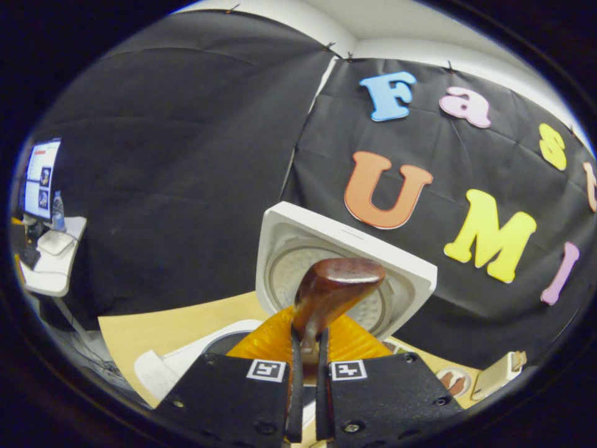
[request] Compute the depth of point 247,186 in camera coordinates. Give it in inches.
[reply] about 31.3 inches
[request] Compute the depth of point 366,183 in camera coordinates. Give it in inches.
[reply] about 28.6 inches
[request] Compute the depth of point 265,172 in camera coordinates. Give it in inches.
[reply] about 31.7 inches
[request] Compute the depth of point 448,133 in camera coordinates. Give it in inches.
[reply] about 21.1 inches
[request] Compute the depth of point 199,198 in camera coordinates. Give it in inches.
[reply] about 33.4 inches
